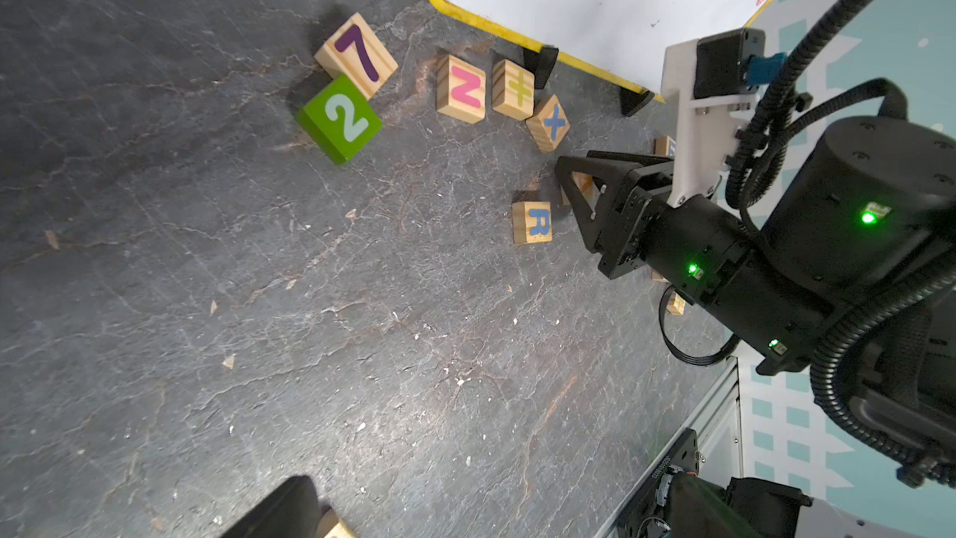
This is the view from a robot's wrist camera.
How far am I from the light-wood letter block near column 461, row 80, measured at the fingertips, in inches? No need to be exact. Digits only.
9
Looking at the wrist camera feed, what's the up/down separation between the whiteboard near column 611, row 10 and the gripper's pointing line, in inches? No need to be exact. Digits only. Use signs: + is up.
+5
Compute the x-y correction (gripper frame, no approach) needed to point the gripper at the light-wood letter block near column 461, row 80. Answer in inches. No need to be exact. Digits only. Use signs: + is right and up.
-1, +4
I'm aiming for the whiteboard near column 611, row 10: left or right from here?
right
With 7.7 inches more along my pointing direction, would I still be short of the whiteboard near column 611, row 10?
yes
